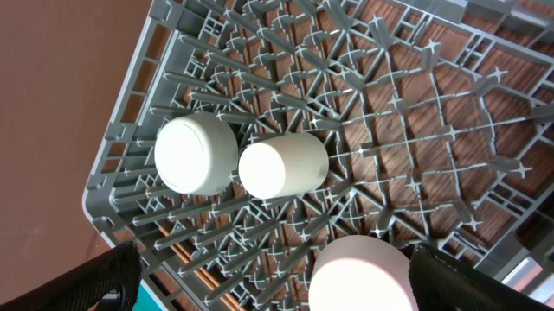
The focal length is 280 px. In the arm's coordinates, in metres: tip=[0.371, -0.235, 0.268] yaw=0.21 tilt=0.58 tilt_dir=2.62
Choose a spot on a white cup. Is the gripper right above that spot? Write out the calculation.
White cup: pixel (283, 163)
Where the gripper would land: (372, 173)
Error right in the picture ≈ -0.069 m
Error up in the picture ≈ 0.017 m
Picture right, in the arm's axes = (cos(yaw), sin(yaw)) = (cos(0.21), sin(0.21)) = (0.978, 0.208)
Picture up, in the arm's axes = (-sin(yaw), cos(yaw)) = (-0.208, 0.978)
Move = error right × picture right + error up × picture up = -0.069 × (0.978, 0.208) + 0.017 × (-0.208, 0.978) = (-0.071, 0.002) m
Target = tip + move = (0.371, -0.235) + (-0.071, 0.002) = (0.300, -0.233) m
Distance to move = √((-0.071)² + 0.002²) = 0.071 m
Lined up (within 0.02 m)? 0.071 ≥ 0.02, so no
